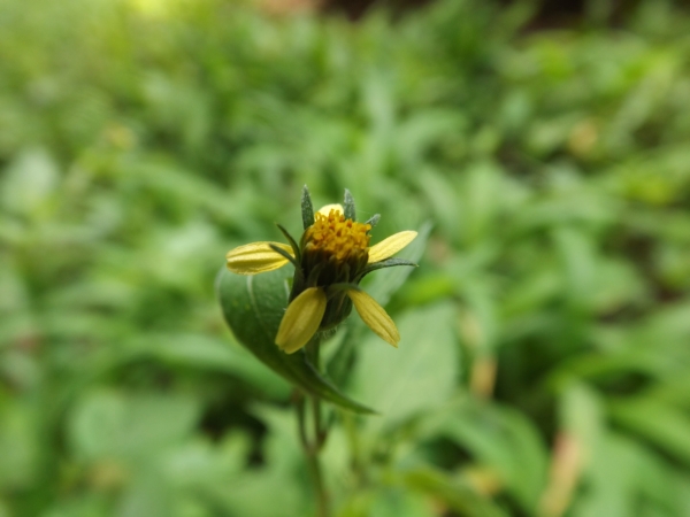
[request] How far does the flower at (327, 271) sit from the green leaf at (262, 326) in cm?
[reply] ~1.0 centimetres
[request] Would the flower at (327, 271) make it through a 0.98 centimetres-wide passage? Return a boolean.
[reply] False
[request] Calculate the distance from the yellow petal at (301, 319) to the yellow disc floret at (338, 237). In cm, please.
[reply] ~1.0 centimetres
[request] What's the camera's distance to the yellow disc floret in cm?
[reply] ~7.5 centimetres
